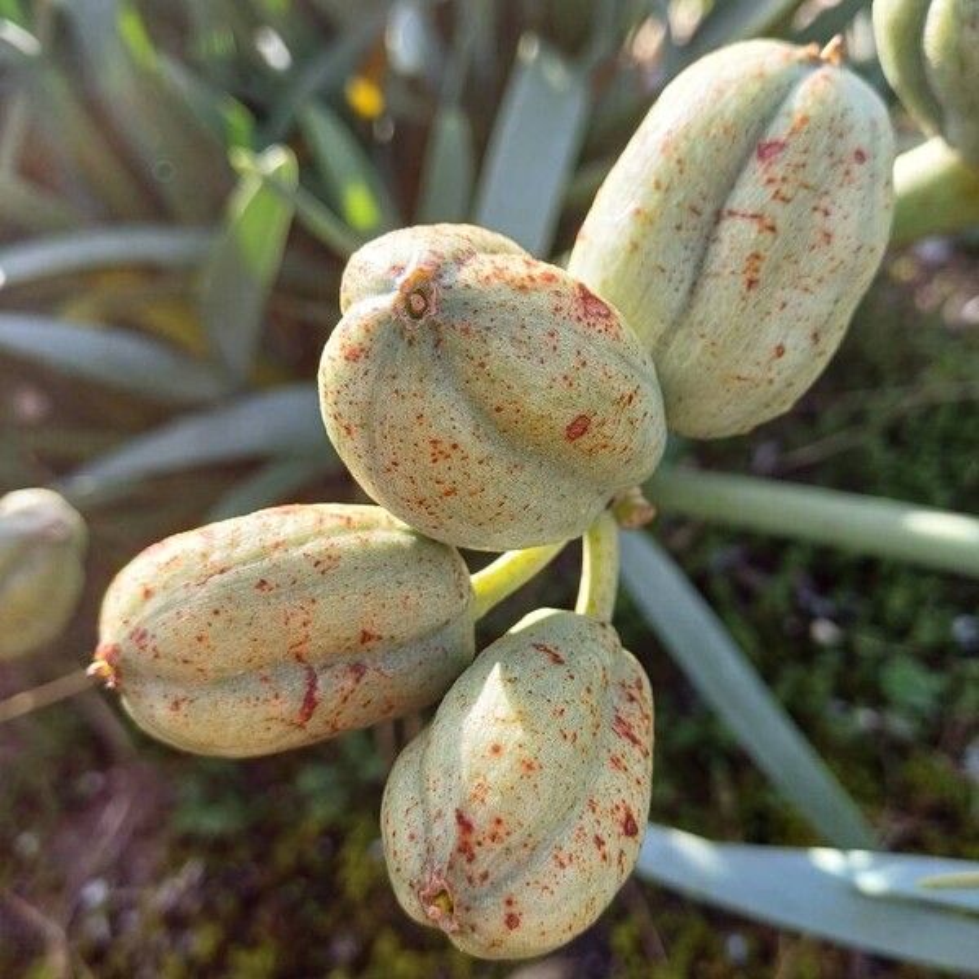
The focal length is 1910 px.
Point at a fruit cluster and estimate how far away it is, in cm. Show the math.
Location: (518, 465)
Edge pixels: (263, 753), (831, 48)
Apparent span = sqrt((831 - 263)**2 + (753 - 48)**2) = 905 px
True span ~ 7.6 cm
Distance from the camera = focal length * true span / apparent span = 1910 * 7.6 / 905 = 16.0 cm
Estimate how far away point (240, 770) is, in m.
0.286
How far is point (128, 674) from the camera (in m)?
0.163
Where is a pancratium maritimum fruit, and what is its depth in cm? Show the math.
Location: (744, 227)
Edge pixels: (682, 433), (797, 48)
Apparent span = sqrt((797 - 682)**2 + (433 - 48)**2) = 402 px
True span ~ 3.6 cm
Distance from the camera = focal length * true span / apparent span = 1910 * 3.6 / 402 = 17.1 cm
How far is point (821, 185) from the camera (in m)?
0.168
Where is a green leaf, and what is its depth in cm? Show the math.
Location: (736, 692)
Edge pixels: (622, 536), (857, 846)
Apparent span = sqrt((857 - 622)**2 + (846 - 536)**2) = 389 px
True span ~ 4.8 cm
Distance from the camera = focal length * true span / apparent span = 1910 * 4.8 / 389 = 23.6 cm
